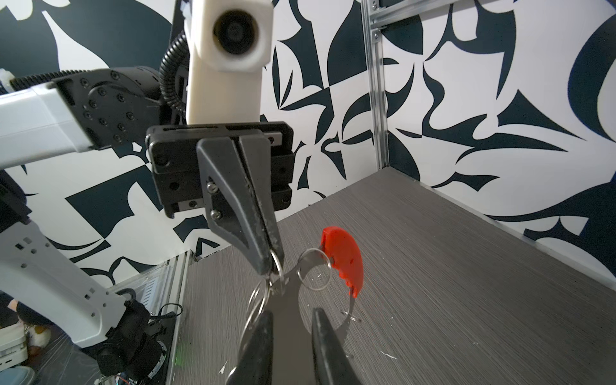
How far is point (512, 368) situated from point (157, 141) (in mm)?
471

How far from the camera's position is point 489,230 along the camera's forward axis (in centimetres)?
44.5

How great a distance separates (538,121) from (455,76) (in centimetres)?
16.8

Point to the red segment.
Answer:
(343, 263)

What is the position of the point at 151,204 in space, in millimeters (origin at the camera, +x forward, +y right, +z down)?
(617, -406, 25)

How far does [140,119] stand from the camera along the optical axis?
7.48 inches

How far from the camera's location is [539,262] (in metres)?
0.37

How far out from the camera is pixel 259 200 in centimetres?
11.7

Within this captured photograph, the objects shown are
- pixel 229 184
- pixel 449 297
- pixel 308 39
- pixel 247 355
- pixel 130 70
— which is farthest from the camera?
pixel 308 39

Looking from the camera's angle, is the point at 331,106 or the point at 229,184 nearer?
the point at 229,184

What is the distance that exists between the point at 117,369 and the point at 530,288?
2.306 ft

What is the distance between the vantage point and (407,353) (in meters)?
0.33

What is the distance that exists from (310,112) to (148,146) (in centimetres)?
57.7

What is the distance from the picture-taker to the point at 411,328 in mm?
354

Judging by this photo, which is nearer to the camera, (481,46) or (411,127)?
(481,46)

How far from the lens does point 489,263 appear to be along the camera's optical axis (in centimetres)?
39.5

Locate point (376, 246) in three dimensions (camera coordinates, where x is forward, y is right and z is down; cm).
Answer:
(49.9, 19.1, 11.3)

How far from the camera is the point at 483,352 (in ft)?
1.00
